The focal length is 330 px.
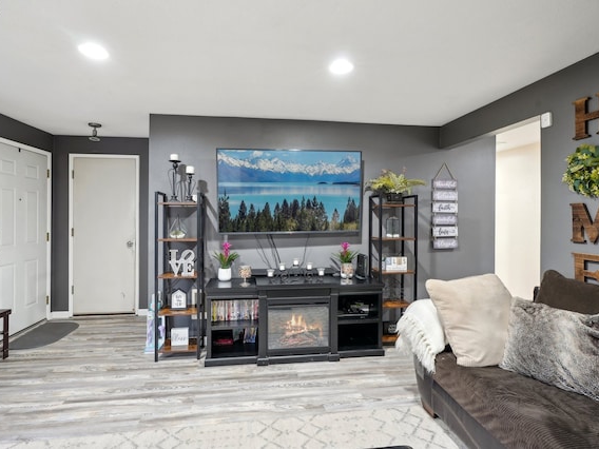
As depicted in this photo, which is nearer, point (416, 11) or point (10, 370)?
point (416, 11)

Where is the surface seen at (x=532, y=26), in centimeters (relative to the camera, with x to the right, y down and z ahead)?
(128, -109, 185)

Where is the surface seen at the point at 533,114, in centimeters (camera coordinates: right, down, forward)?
(183, -86, 264)

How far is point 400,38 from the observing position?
195 cm

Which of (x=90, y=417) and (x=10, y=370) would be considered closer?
(x=90, y=417)

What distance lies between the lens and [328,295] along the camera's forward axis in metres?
3.07

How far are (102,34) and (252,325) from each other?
243cm

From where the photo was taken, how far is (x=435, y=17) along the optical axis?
1.74m

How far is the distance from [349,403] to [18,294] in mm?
3782

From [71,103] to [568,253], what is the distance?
427 cm

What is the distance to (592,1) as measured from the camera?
165 cm

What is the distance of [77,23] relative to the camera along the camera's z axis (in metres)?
1.74

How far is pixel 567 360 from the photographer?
5.46ft

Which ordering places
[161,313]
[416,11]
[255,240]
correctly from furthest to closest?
1. [255,240]
2. [161,313]
3. [416,11]

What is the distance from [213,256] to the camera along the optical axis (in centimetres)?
342

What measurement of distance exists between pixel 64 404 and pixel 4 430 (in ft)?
1.11

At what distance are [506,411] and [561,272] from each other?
1385 mm

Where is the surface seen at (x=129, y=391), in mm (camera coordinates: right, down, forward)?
(-1291, 1265, 2445)

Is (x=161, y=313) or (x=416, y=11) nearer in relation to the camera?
(x=416, y=11)

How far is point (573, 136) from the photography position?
2351mm

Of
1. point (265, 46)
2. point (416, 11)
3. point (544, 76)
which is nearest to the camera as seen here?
point (416, 11)

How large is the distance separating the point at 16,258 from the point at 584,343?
493 cm

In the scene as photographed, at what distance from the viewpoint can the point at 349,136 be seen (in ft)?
12.0
